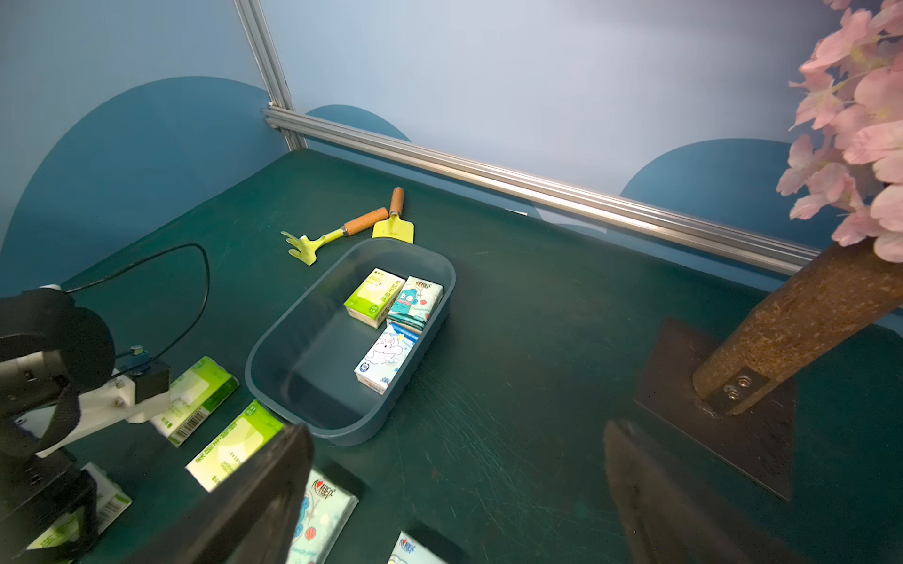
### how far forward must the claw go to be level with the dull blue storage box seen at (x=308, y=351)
26.1 cm

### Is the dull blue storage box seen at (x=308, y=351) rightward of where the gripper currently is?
No

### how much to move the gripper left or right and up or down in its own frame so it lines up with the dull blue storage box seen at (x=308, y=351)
19.0 cm to the left, then 19.0 cm down

